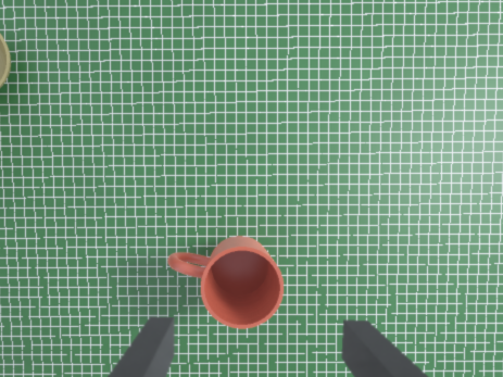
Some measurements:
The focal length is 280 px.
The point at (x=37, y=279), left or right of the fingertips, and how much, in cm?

The off-center distance of the point at (x=37, y=279) from the gripper centerline is 22.9 cm to the left.

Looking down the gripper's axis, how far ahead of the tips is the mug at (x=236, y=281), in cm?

For the fingertips to be even with the mug at (x=236, y=281), the arm must advance 19.5 cm.

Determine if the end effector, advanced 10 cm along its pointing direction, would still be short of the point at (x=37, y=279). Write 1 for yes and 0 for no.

1

